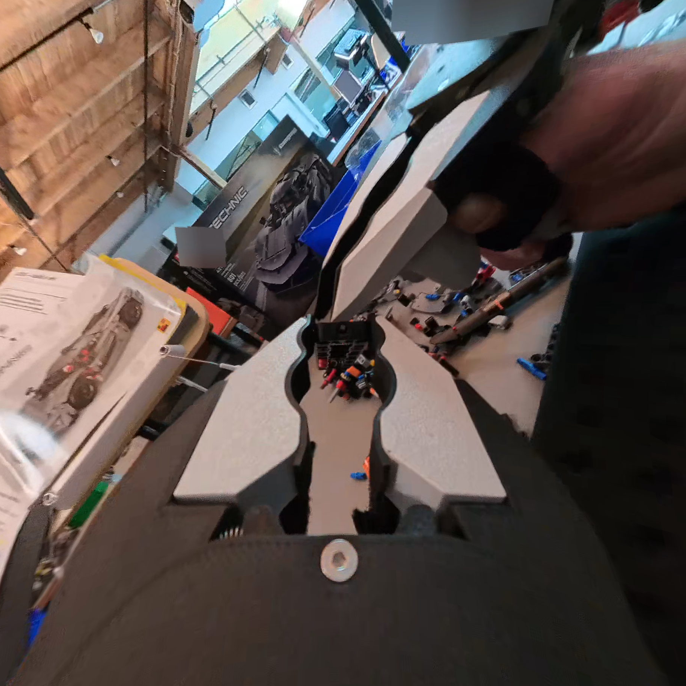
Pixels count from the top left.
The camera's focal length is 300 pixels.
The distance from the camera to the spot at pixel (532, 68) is 0.3 feet.
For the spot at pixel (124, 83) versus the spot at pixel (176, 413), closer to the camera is the spot at pixel (176, 413).
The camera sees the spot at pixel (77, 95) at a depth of 12.4 feet.
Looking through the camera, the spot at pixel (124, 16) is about 12.7 feet away.
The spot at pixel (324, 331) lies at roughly 0.4 feet from the camera.
